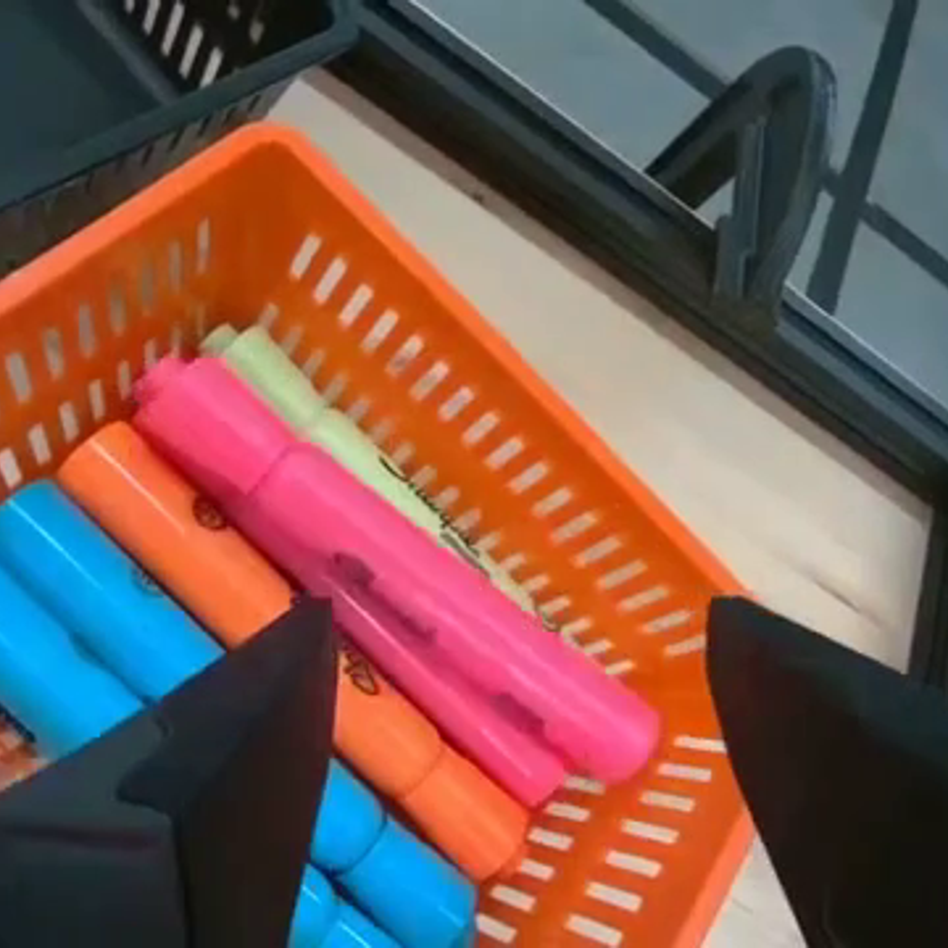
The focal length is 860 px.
Q1. How far away from the viewer does the small orange bin located at (651, 570) sit? (in centimeters) Answer in JSON.
A1. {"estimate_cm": 17.3}

Q2. Looking at the image, does the pink marker located at (383, 580) sit to the right of the end effector? Answer in JSON.
A2. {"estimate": false}

Q3. Is the tool tip left of the small orange bin located at (651, 570)? Answer in JSON.
A3. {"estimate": true}

Q4. What's the distance from my viewpoint to the pink marker located at (383, 580)? (in centimeters) Answer in JSON.
A4. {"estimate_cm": 16.8}

